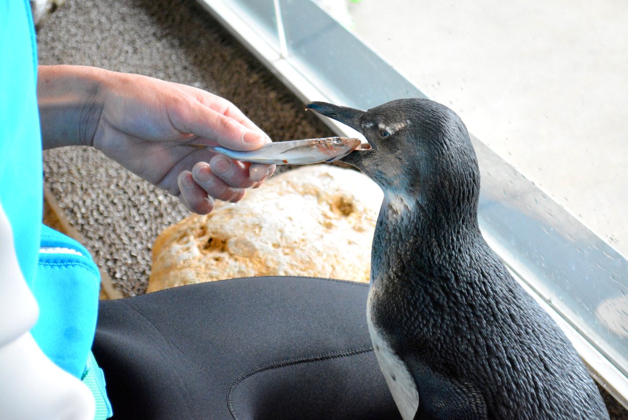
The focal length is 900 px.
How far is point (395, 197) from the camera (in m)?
0.684
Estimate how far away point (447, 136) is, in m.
0.630
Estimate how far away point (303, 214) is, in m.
0.974
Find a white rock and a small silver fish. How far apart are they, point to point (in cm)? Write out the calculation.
White rock: at (276, 232), depth: about 94.8 cm
Small silver fish: at (292, 151), depth: about 70.8 cm
Gap in the image plane: about 7.4 cm
Depth gap = 94.8 - 70.8 = 24.0 cm
Distance = sqrt(gap in the image plane^2 + depth gap^2) = sqrt(7.4^2 + 24.0^2) = 25.1 cm
